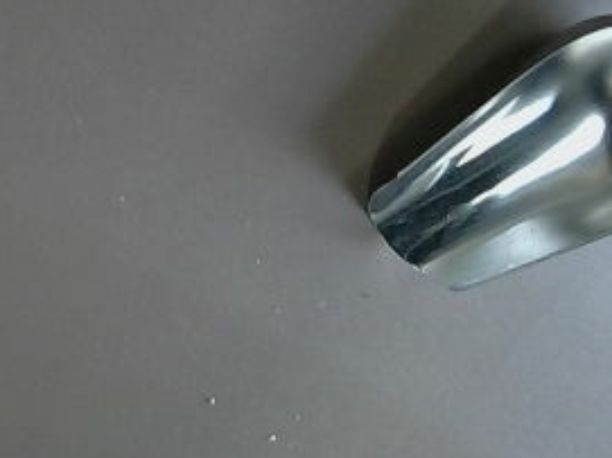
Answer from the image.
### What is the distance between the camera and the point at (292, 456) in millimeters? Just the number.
484

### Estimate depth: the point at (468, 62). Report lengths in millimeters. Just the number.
430

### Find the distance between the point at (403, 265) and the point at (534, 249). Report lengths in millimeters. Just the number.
56

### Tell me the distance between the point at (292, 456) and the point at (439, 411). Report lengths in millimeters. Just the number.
76

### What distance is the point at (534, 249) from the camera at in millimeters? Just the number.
448

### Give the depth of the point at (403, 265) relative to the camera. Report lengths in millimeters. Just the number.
462

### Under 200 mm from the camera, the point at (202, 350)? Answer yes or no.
No.

